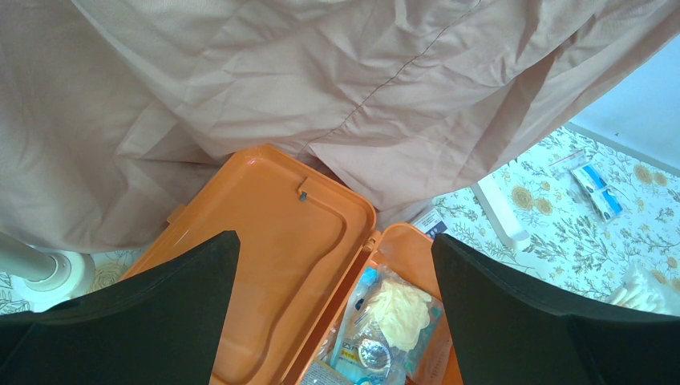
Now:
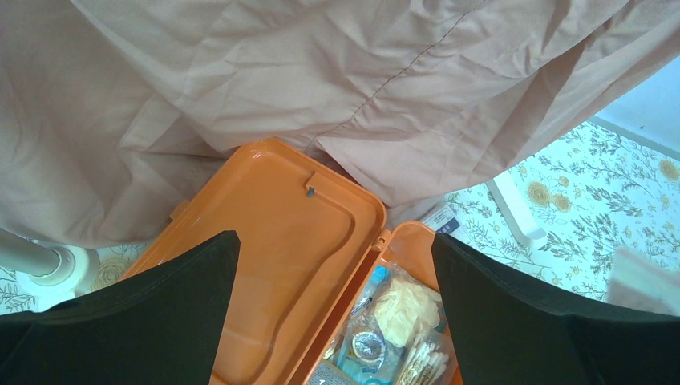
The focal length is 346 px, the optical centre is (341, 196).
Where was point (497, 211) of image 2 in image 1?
[483, 214]
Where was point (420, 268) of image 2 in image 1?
[410, 270]
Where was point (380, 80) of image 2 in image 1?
[369, 89]
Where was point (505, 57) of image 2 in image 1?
[483, 67]
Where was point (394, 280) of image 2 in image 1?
[385, 281]
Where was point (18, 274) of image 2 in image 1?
[14, 280]
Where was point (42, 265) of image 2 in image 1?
[39, 270]
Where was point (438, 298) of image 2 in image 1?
[428, 299]
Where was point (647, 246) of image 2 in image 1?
[625, 247]
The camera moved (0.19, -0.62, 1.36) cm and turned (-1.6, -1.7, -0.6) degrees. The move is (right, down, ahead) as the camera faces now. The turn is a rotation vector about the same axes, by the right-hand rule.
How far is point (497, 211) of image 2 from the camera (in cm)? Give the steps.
Same point in image 1: (483, 214)
Lens distortion: small
Corrected for the turn = (483, 214) rotated by (1.6, 1.7, 0.6) degrees = (495, 206)
Shift in y = 206 - 211 = -5 px, too small to triangulate
Estimated depth ≈ 48.5 cm
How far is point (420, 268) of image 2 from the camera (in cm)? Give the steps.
Same point in image 1: (410, 270)
Lens distortion: small
Corrected for the turn = (410, 270) rotated by (1.6, 1.7, 0.6) degrees = (420, 261)
Shift in y = 261 - 268 = -7 px, too small to triangulate
Estimated depth ≈ 39.1 cm
